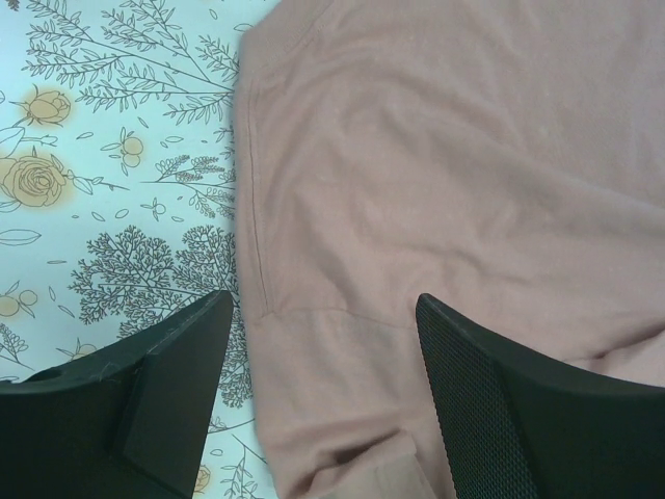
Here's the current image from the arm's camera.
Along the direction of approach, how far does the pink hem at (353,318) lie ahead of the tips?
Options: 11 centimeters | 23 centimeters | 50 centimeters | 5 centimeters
5 centimeters
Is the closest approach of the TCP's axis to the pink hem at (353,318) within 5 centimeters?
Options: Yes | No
No
